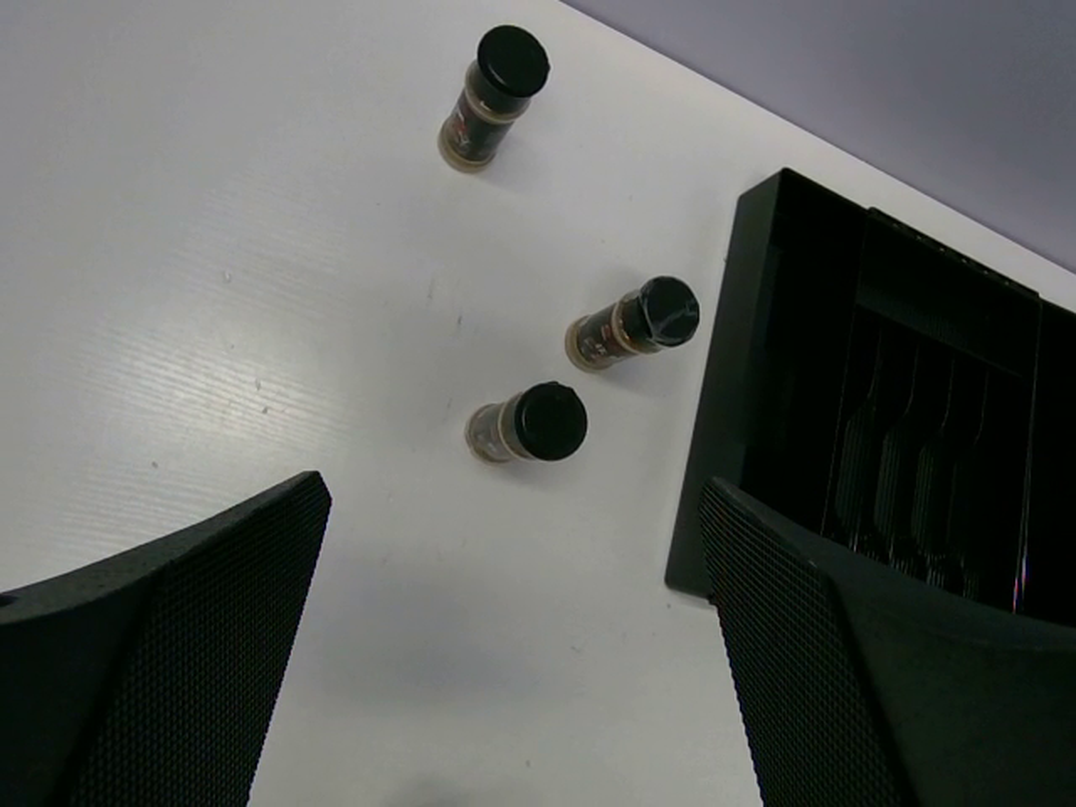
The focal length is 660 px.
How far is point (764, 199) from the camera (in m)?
0.48
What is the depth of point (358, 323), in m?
0.41
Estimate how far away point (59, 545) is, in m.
0.34
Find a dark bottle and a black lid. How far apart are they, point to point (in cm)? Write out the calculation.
Dark bottle: pixel (506, 76), depth ≈ 34.7 cm
Black lid: pixel (550, 412), depth ≈ 33.7 cm
Gap across the image ≈ 18.0 cm
Depth gap = 34.7 - 33.7 = 1.0 cm
Total distance = √(gap across the image² + depth gap²) = √(18.0² + 1.0²) = 18.0 cm
